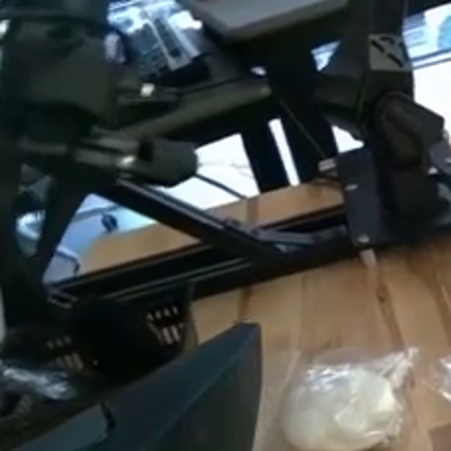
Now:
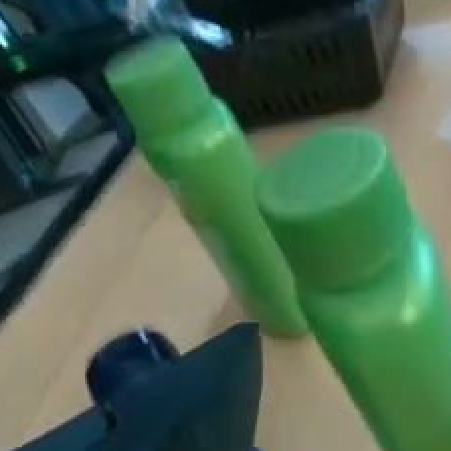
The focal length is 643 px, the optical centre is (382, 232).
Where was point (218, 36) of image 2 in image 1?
[63, 389]
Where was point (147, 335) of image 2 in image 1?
out of view
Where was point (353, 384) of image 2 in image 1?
out of view
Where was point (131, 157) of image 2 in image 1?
out of view
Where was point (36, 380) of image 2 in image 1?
out of view
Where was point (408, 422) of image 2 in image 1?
out of view
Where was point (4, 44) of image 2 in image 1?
out of view
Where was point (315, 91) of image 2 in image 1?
hidden
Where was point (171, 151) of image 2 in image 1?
out of view
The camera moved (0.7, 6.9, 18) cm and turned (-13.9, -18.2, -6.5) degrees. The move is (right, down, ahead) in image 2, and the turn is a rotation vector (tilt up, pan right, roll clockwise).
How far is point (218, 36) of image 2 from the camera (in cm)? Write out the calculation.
Match in image 1: (63, 389)
Lens distortion: small
Without the rotation = (63, 389) rotated by (13.9, 18.2, 6.5) degrees = (289, 200)
Parallax in y = 200 − 36 = 164 px
Pixels from centre = 200 − 232 = -32 px
Depth = (focal length × move down − pixels from centre × move ahead) ÷ parallax = (643 × 6.9 − (-32) × 18) ÷ 164 = (4436.7 − (-576)) ÷ 164 = 5012.7 ÷ 164 = 30.6 cm
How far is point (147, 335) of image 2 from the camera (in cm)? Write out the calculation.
Match in image 1: out of view, so can't triangulate
Depth by eye ≈ 19.6 cm
